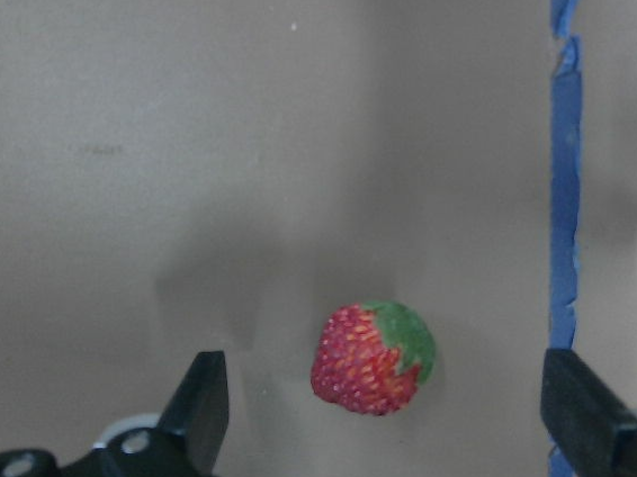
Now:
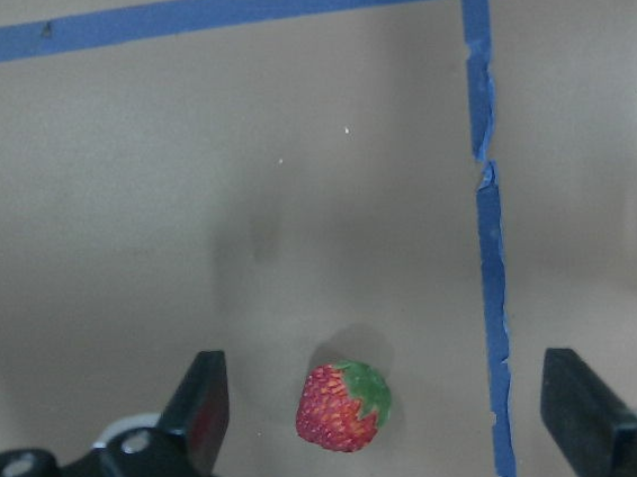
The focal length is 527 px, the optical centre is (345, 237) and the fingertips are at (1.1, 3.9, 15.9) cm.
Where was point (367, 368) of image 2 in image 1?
[405, 309]
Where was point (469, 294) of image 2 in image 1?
[533, 219]
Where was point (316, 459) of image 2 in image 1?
[337, 423]
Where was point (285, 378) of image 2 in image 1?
[298, 322]
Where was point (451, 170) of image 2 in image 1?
[522, 48]
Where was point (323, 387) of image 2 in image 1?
[349, 333]
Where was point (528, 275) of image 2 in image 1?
[609, 194]
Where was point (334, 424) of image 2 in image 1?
[364, 380]
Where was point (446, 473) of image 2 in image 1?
[491, 439]
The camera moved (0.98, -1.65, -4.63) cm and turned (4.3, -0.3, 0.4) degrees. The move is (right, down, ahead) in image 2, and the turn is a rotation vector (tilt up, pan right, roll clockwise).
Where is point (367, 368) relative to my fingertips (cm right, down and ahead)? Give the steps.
Same point in image 1: (405, 309)
Lens distortion: small
With the camera's turn undone = (405, 309) rotated by (-4.3, 0.3, -0.4) degrees = (409, 349)
Shift in x = 409 − 367 = 42 px
Pixels from centre = 409 − 345 = 64 px
Depth = (focal length × move right − pixels from centre × move ahead) ÷ shift = (527 × 0.98 − 64 × (-4.63)) ÷ 42 = (516.46 − (-296.32)) ÷ 42 = 812.78 ÷ 42 = 19.4 cm
Right of the camera = (x − centre x) × depth ÷ focal length = (367 − 345) × 19.4 ÷ 527 = 0.8 cm
Down from the camera = (y − centre y) × depth ÷ focal length = (368 − 237) × 19.4 ÷ 527 = 4.8 cm
From the fingertips = (right, down, depth) − fingertips = (0.8, 4.8, 19.4) − (1.1, 3.9, 15.9) = (-0.3, 0.9, 3.5) cm
Between the fingers? no
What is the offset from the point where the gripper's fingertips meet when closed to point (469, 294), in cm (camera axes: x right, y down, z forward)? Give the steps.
Same point in image 1: (533, 219)
Lens distortion: small
With the camera's turn undone = (533, 219) rotated by (-4.3, 0.3, -0.4) degrees = (536, 257)
Shift in x = 536 − 469 = 67 px
Pixels from centre = 536 − 345 = 191 px
Depth = (focal length × move right − pixels from centre × move ahead) ÷ shift = (527 × 0.98 − 191 × (-4.63)) ÷ 67 = (516.46 − (-884.33)) ÷ 67 = 1400.79 ÷ 67 = 20.9 cm
Right of the camera = (x − centre x) × depth ÷ focal length = (469 − 345) × 20.9 ÷ 527 = 4.9 cm
Down from the camera = (y − centre y) × depth ÷ focal length = (294 − 237) × 20.9 ÷ 527 = 2.3 cm
From the fingertips = (right, down, depth) − fingertips = (4.9, 2.3, 20.9) − (1.1, 3.9, 15.9) = (3.8, -1.6, 5.0) cm
Between the fingers? no
